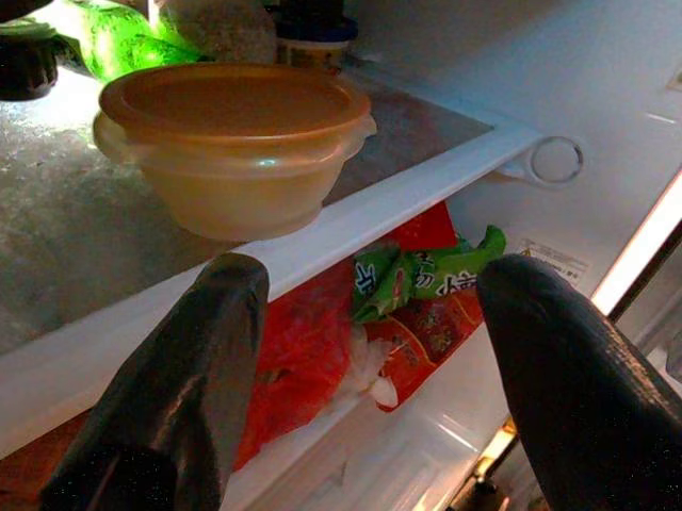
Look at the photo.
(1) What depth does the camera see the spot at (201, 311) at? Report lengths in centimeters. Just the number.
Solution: 7.4
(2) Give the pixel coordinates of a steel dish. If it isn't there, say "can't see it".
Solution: can't see it
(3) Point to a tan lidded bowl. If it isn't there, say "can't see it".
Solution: (234, 145)
